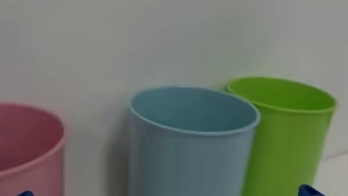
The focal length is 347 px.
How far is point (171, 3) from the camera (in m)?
0.472
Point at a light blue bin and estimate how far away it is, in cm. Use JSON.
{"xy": [187, 184], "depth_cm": 38.7}
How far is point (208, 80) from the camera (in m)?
0.546
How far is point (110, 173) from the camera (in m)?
0.512
